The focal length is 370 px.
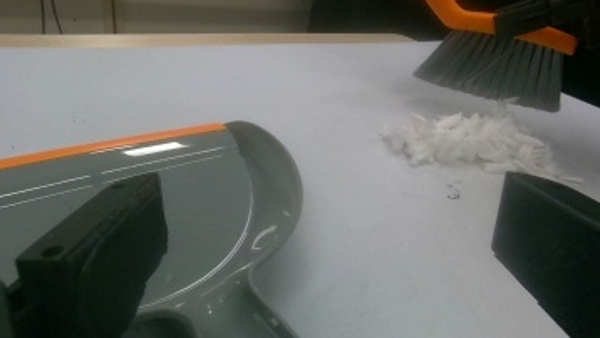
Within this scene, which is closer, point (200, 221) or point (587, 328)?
point (587, 328)

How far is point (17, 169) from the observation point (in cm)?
19.0

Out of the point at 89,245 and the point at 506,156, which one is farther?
the point at 506,156

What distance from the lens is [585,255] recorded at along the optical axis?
0.220ft

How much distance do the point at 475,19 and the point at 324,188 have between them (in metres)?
0.23

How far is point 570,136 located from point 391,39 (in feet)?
1.22

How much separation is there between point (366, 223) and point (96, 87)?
0.24 m

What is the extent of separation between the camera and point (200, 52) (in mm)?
389

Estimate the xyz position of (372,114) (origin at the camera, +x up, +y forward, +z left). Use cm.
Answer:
(5.3, 35.7, -7.1)

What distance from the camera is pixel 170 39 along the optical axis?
46.4 centimetres

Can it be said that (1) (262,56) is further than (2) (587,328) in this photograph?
Yes

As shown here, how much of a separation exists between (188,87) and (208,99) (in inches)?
1.06

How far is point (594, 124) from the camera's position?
474mm

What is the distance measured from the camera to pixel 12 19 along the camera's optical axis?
1.09 metres

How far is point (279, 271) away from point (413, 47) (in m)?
0.51

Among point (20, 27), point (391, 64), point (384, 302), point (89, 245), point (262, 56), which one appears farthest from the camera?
point (20, 27)

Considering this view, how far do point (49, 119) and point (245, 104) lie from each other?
5.74 inches

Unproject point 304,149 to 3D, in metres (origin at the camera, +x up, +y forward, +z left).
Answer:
(0.015, 0.280, -0.003)

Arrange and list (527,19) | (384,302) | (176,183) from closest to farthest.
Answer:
(384,302)
(176,183)
(527,19)

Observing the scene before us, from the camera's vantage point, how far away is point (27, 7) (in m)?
1.10

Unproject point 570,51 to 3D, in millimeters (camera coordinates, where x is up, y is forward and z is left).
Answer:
(109, 337, -249)

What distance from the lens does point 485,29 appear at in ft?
1.12

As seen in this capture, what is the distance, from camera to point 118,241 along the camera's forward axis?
69 mm
